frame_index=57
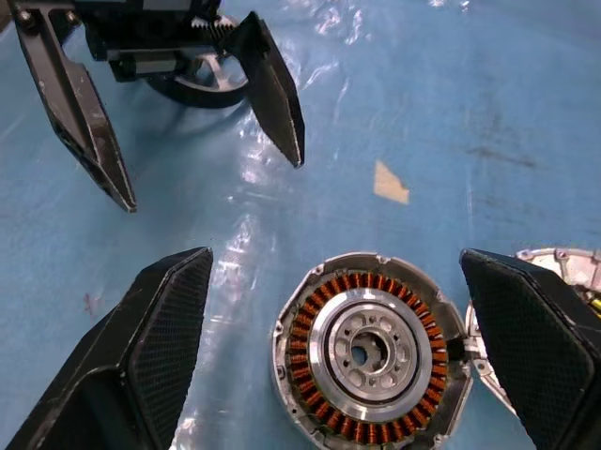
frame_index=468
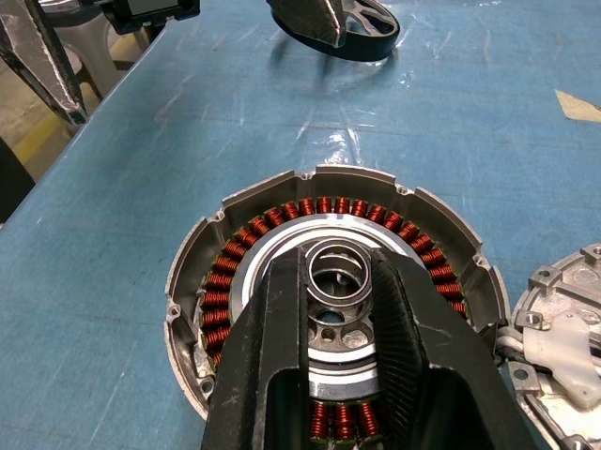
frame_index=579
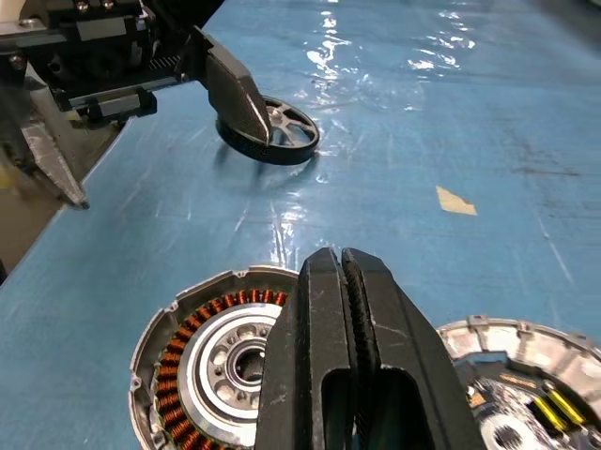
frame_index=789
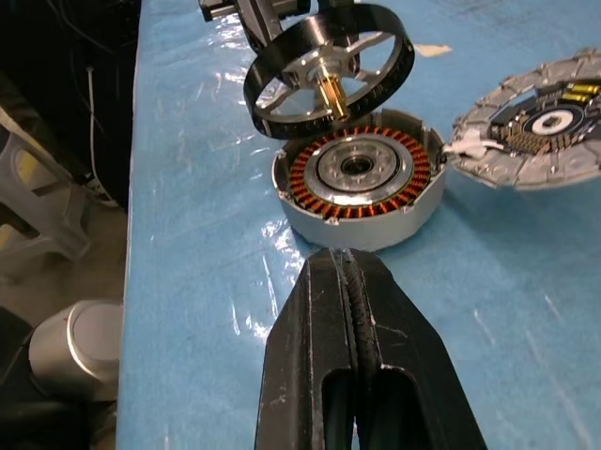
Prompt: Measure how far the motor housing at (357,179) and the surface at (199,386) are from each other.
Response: ~129 millimeters

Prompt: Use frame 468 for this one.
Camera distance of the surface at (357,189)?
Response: It's about 128 millimeters away.

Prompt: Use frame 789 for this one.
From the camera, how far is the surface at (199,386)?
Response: Roughly 176 millimeters.

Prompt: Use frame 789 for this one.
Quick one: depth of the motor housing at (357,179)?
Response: It's roughly 196 millimeters from the lens.

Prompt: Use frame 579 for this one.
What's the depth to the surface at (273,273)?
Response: Close to 180 millimeters.

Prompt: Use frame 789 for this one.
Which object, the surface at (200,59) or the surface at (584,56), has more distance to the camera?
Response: The surface at (200,59) sits farther back.

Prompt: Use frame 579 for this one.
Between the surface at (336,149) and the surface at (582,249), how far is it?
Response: Just about 195 millimeters.

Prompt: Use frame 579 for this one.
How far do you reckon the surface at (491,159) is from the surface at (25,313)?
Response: Approximately 360 millimeters.

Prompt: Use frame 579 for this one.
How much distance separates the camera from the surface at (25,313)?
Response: Somewhere near 199 millimeters.

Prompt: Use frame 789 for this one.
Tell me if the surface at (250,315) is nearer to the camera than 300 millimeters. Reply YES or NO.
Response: YES

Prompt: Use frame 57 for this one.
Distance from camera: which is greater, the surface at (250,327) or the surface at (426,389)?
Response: The surface at (250,327) lies farther out.

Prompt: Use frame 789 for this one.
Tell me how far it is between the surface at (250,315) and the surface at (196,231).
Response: roughly 75 millimeters

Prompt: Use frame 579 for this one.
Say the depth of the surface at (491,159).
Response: About 327 millimeters from the camera.

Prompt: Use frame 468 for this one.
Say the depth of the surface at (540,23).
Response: Close to 277 millimeters.

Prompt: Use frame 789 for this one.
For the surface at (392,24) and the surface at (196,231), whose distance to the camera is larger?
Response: My answer is the surface at (196,231).

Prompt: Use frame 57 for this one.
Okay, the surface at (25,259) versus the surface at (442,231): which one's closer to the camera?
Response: The nearer one is the surface at (25,259).

